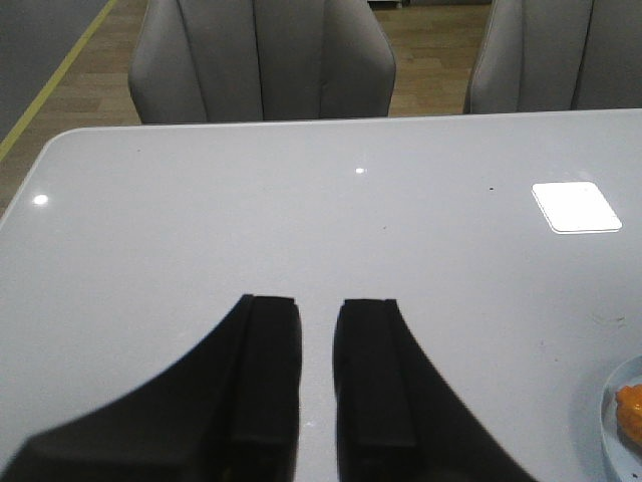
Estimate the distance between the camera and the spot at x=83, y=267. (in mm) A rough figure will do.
561
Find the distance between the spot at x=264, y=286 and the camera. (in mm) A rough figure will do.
538
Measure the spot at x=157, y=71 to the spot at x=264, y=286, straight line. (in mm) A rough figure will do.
550
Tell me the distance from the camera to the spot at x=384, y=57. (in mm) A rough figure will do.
934
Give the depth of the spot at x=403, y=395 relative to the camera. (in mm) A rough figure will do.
80
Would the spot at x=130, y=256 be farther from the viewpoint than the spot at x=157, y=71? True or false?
false
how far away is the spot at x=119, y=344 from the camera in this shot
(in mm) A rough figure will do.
485
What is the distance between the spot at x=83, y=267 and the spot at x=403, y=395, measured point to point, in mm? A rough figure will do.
558
